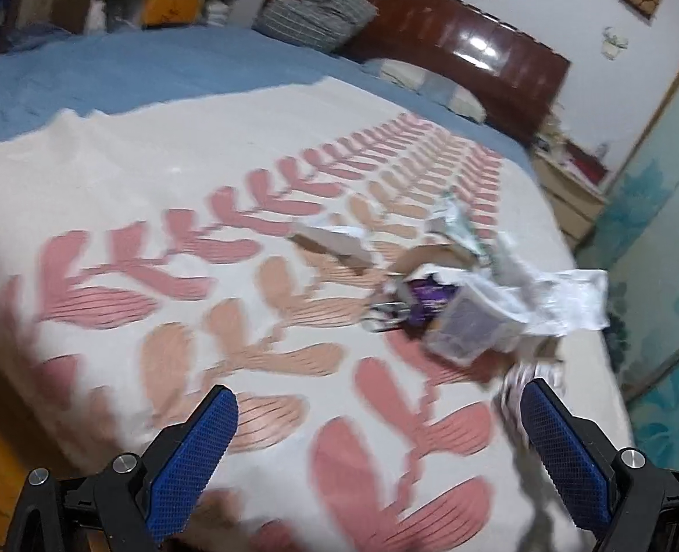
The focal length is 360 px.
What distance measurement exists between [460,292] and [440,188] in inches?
18.47

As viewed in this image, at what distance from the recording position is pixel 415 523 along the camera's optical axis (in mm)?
151

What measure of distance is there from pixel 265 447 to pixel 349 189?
1.322 ft

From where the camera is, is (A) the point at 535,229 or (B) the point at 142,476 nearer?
(B) the point at 142,476

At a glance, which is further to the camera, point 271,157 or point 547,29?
point 547,29

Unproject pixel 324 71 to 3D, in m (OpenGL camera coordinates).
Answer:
(-0.072, 0.764, -1.190)

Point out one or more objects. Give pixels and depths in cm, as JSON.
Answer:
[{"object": "cup", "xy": [465, 319], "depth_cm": 24.5}, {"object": "bed", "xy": [86, 163], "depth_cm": 31.6}, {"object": "crumpled bag", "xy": [569, 297], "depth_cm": 24.8}]

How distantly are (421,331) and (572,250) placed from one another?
6.547 ft

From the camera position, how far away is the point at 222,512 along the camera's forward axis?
0.148 meters

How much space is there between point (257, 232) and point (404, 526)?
290mm

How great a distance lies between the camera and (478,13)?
1.524 meters

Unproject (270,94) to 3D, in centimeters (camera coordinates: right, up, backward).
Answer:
(-17.5, 43.6, -77.7)

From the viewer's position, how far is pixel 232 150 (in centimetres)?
48.4

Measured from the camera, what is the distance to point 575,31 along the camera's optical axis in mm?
1390

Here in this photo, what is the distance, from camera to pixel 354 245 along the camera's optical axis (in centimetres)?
36.2

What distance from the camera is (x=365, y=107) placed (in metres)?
0.948

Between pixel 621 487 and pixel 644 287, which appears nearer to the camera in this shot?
pixel 621 487

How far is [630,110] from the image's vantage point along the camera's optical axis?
1.483 m
